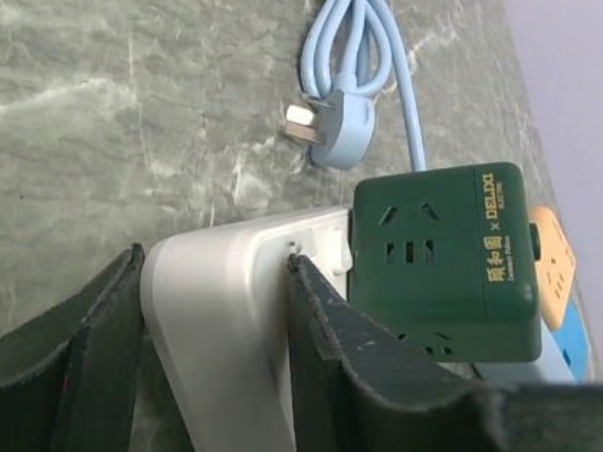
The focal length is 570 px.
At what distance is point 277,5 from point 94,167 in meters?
0.161

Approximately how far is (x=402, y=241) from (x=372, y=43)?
190 millimetres

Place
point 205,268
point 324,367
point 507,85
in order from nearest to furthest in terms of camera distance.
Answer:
point 324,367 < point 205,268 < point 507,85

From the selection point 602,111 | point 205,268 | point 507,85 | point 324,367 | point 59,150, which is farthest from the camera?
point 602,111

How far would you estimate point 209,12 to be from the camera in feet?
0.788

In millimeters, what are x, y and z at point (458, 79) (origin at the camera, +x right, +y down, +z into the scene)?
(140, -132, 516)

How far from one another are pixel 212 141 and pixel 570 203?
2.040ft

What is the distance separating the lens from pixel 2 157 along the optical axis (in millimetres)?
147

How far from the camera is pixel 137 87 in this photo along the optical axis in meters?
0.195

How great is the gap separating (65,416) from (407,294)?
0.124 meters

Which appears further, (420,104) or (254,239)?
(420,104)

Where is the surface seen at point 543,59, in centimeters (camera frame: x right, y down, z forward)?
(32.0, -22.2, 77.2)

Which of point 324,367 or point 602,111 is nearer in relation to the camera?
point 324,367

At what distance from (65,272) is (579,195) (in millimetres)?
696

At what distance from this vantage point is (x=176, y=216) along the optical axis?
0.196 metres

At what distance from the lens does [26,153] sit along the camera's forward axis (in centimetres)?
15.4

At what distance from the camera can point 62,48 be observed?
0.172 m

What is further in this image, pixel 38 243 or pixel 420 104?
pixel 420 104

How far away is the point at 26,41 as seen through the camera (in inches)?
6.37

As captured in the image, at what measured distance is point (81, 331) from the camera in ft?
0.288

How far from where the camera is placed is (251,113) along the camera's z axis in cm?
24.7

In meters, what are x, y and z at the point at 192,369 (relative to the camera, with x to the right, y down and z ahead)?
(-0.027, 0.035, 0.139)

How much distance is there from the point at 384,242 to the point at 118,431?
10.8 cm
